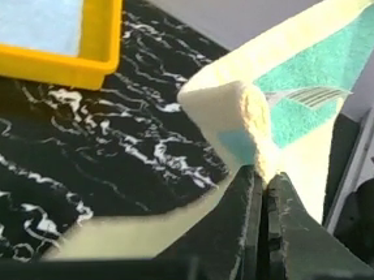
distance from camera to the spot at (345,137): 82.3 centimeters
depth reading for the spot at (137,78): 76.1 centimeters
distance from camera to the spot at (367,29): 25.9 centimeters
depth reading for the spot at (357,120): 90.2 centimeters
